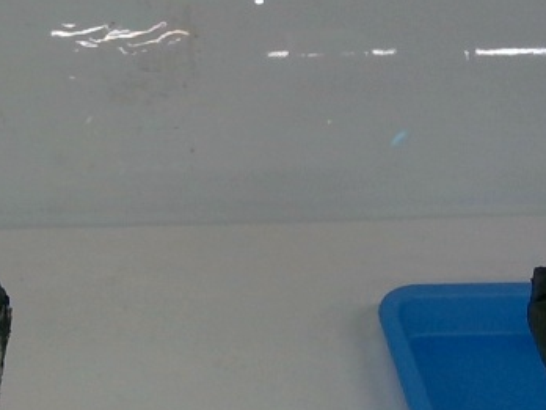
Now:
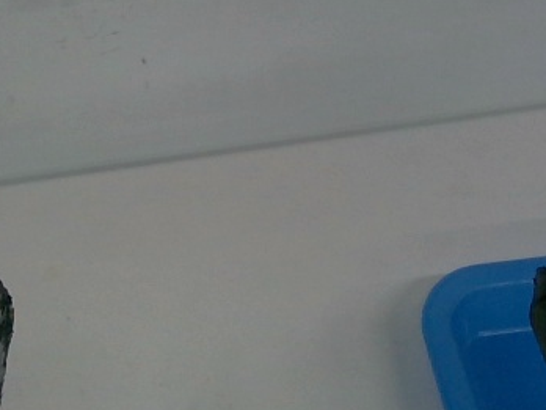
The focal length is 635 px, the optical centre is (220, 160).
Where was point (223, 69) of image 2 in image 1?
[245, 163]
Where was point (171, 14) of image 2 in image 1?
[216, 120]
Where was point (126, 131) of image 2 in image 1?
[168, 201]
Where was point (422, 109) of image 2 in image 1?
[383, 210]
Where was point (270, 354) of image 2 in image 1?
[271, 340]
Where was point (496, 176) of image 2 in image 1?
[432, 253]
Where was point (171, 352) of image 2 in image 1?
[200, 335]
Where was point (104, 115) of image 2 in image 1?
[154, 187]
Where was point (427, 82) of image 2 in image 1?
[387, 191]
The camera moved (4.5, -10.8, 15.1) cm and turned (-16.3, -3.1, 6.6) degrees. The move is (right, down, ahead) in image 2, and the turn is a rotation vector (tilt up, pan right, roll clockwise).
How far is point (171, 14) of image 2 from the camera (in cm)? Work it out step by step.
Match in image 1: (216, 120)
Lens distortion: small
Corrected for the turn = (216, 120) rotated by (16.3, 3.1, -6.6) degrees = (236, -71)
Shift in y = -71 - 14 = -85 px
Pixels from centre = -71 - 160 = -231 px
Depth = (focal length * move down - pixels from centre * move ahead) / shift = (635 * (-10.8) - (-231) * 15.1) / (-85) = (-6858 - (-3488.1)) / (-85) = -3369.9 / (-85) = 39.6 cm
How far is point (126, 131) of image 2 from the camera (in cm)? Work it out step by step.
Match in image 1: (168, 201)
Lens distortion: small
Corrected for the turn = (168, 201) rotated by (16.3, 3.1, -6.6) degrees = (196, 22)
Shift in y = 22 - 131 = -109 px
Pixels from centre = 22 - 160 = -138 px
Depth = (focal length * move down - pixels from centre * move ahead) / shift = (635 * (-10.8) - (-138) * 15.1) / (-109) = (-6858 - (-2083.8)) / (-109) = -4774.2 / (-109) = 43.8 cm
